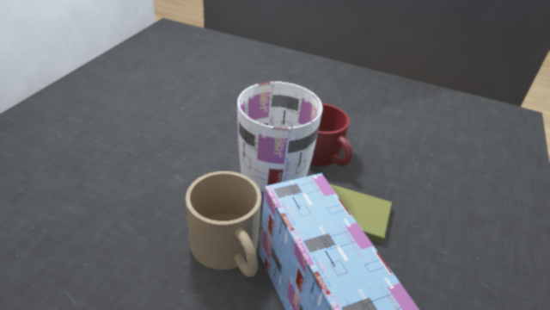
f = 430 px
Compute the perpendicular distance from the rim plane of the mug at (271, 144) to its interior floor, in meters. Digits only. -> 0.121
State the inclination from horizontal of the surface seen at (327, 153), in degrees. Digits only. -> 86
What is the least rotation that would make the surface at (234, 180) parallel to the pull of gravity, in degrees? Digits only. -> 0
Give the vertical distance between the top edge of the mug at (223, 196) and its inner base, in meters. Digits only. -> 0.065
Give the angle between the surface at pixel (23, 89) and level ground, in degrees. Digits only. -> 90
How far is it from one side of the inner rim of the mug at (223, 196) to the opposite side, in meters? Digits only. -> 0.071
